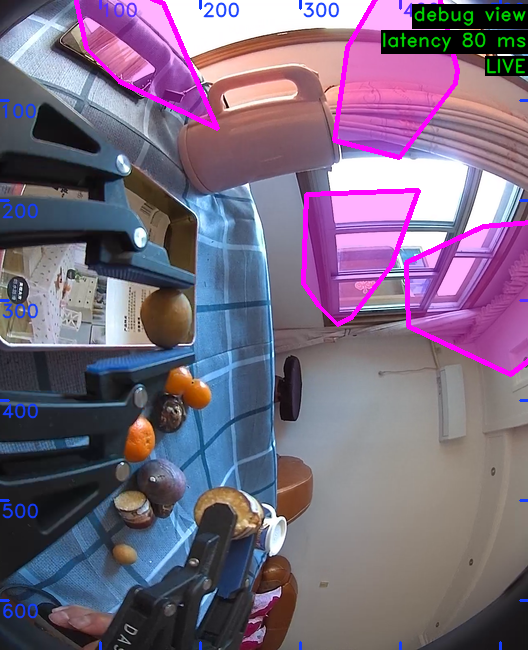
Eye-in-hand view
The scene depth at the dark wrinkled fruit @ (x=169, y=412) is 243 mm.
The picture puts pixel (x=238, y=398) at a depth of 438 mm.
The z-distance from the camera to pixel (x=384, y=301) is 2152 mm.
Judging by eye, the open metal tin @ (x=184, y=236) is 272 mm from the camera.
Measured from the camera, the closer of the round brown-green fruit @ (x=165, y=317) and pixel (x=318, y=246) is the round brown-green fruit @ (x=165, y=317).
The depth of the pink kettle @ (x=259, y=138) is 283 mm.
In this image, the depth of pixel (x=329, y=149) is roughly 275 mm.
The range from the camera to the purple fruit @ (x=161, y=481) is 187 mm.
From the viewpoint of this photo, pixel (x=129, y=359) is 83 mm away.
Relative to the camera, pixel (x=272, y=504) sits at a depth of 478 mm.
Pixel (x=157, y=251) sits 91 mm from the camera.
